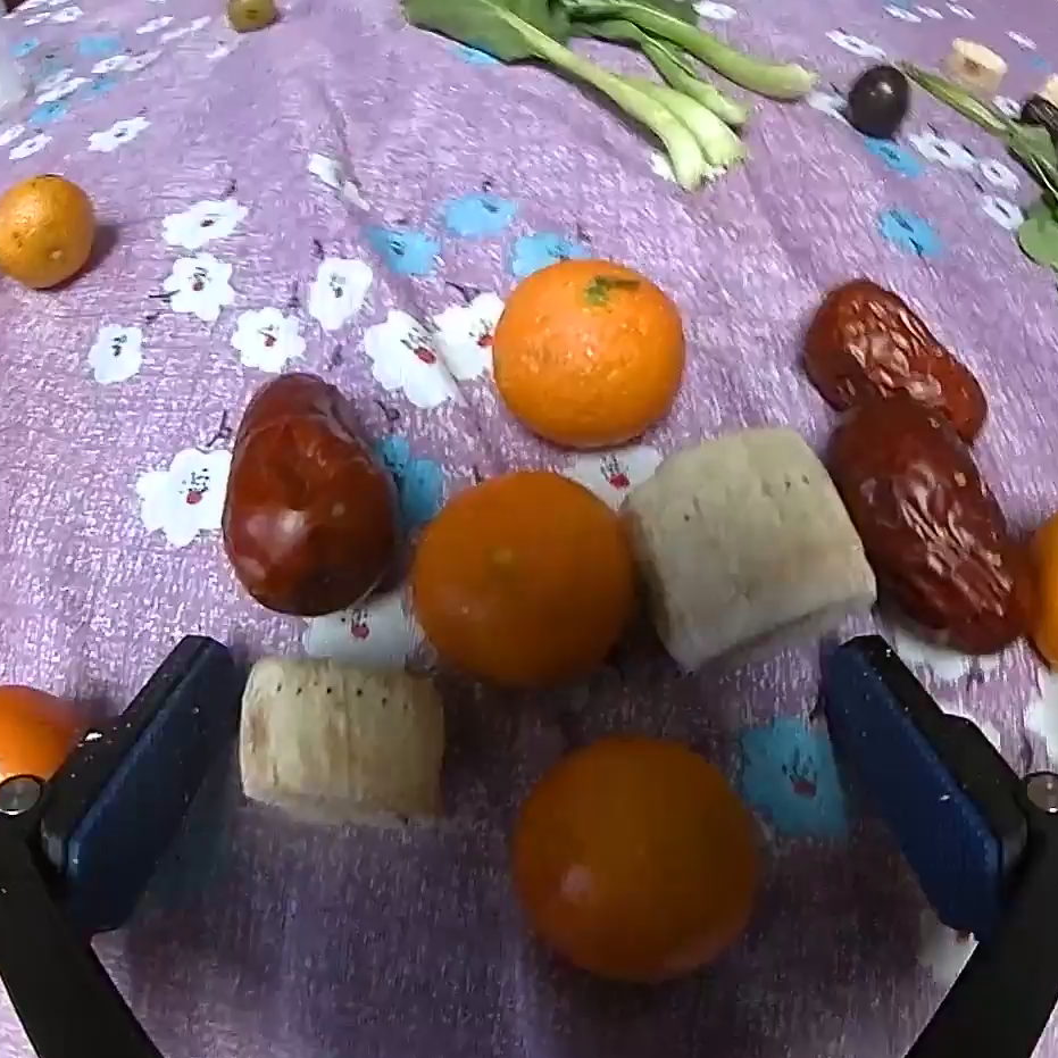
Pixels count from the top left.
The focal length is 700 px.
I'm curious how wide the orange seen at (590, 352) is. Give it in cm.
Answer: 3.5 cm
what is distance of the orange seen at (590, 352) to the camera
Give it in cm.
Answer: 12.0 cm
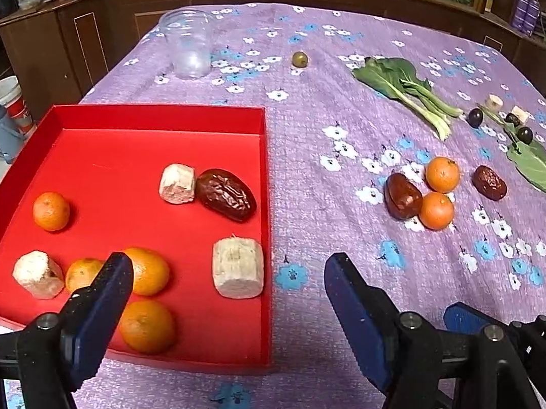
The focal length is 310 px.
I'm curious how wide the white chunk seen at (237, 258) is. Give it in cm.
Answer: 3.2 cm
what is distance of the red tray seen at (104, 157) to the camera
Give it in cm.
Answer: 29.9 cm
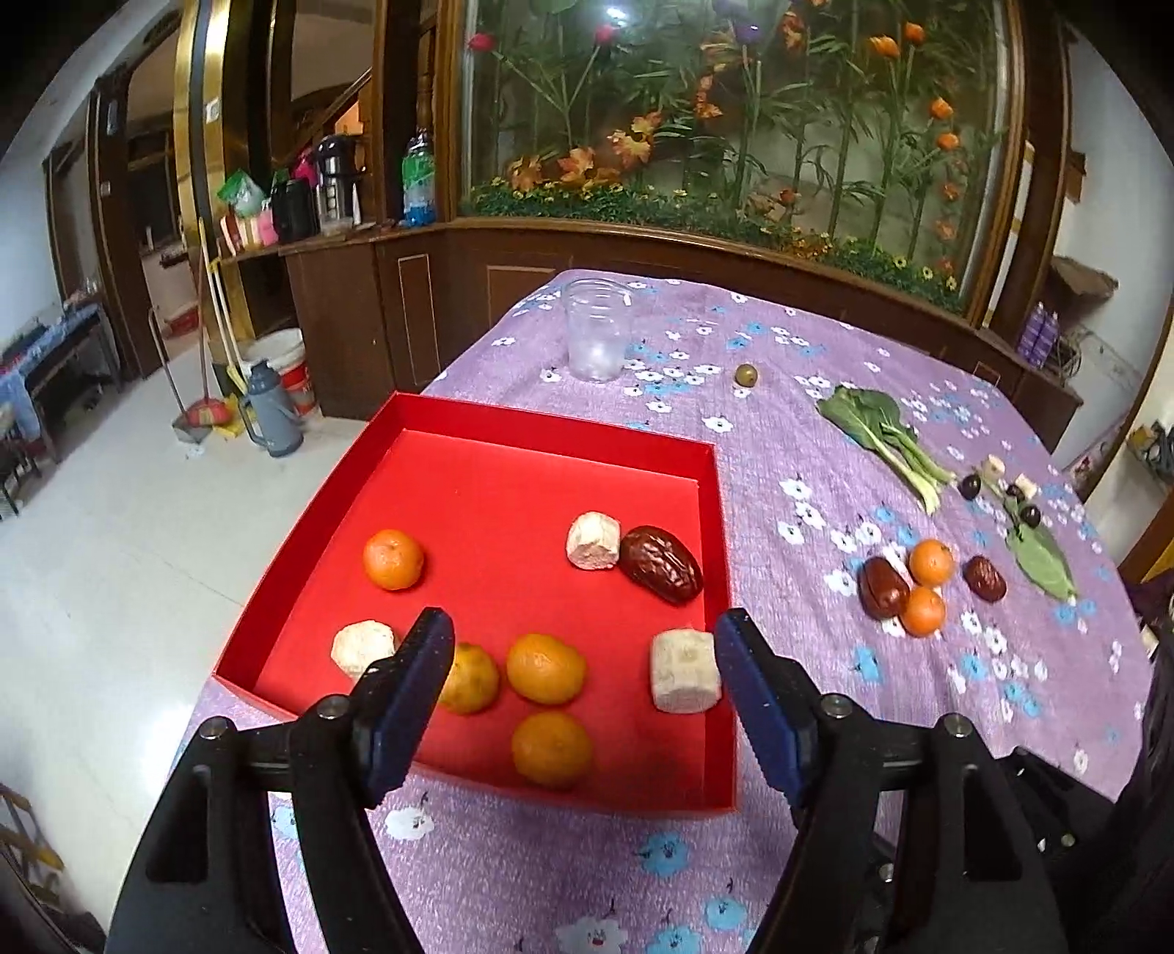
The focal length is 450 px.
I'm curious how wide the date seen at (654, 558) is. Give it in cm.
Answer: 3.2 cm
what is distance of the red tray seen at (486, 485) to the camera
Give it in cm.
Answer: 29.8 cm
